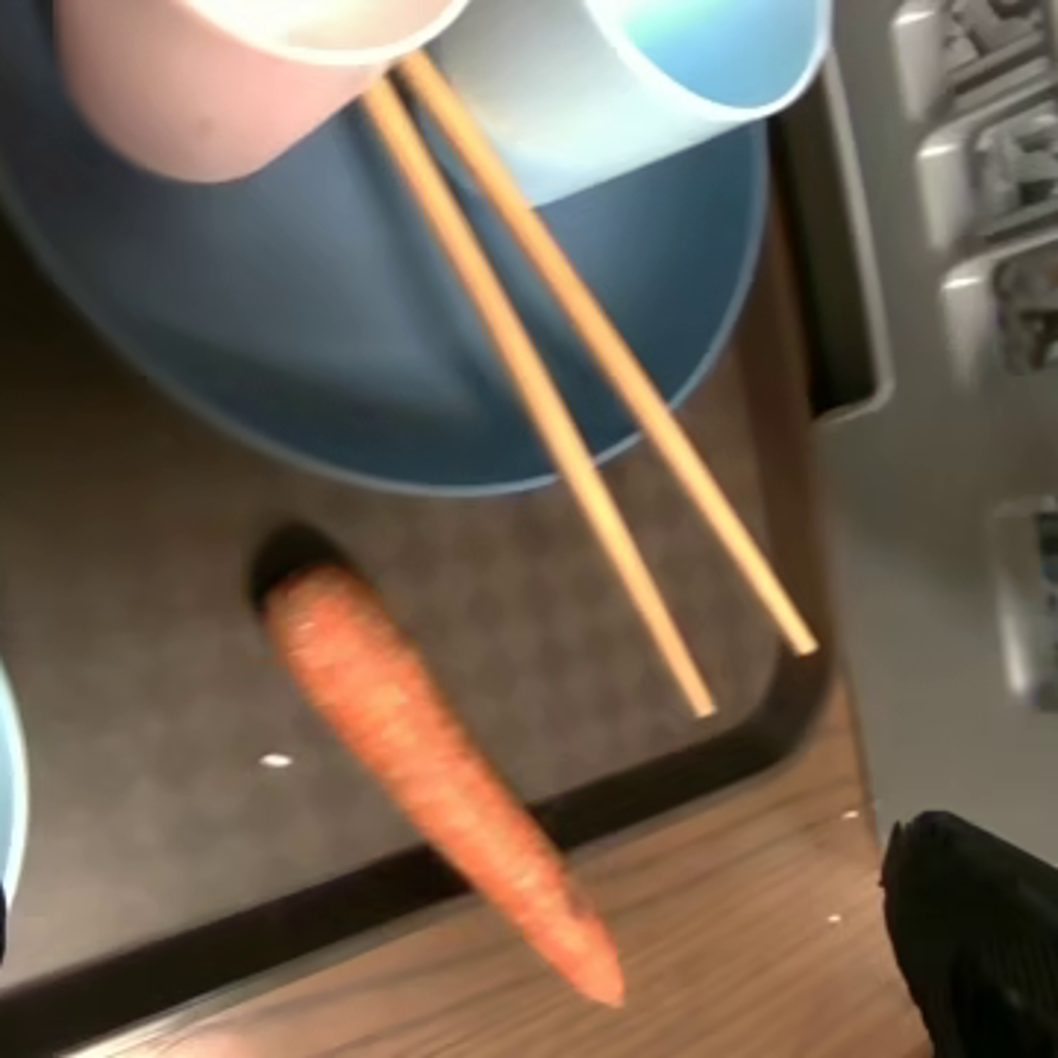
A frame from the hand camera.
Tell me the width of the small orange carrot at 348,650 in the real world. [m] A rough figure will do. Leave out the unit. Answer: 0.02
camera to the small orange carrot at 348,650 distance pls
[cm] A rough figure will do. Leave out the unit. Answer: 21
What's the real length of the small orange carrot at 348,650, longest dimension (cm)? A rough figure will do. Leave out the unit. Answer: 13
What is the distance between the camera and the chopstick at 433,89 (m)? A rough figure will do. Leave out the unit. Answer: 0.23
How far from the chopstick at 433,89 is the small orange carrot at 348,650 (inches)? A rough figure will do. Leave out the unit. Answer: 5
